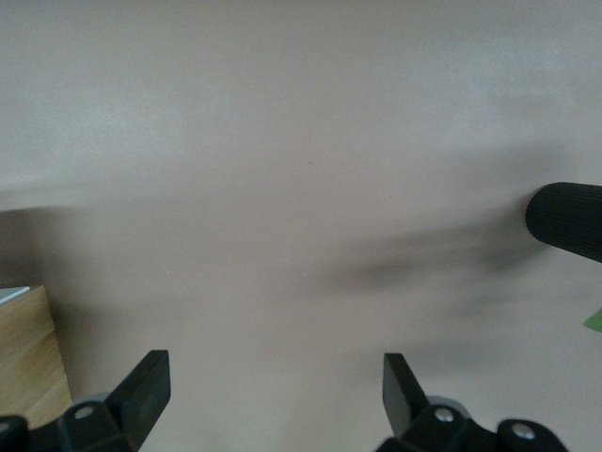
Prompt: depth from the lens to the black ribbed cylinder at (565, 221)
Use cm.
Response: 47.2 cm

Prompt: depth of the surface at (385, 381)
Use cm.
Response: 14.9 cm

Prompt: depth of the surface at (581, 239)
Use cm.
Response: 44.5 cm

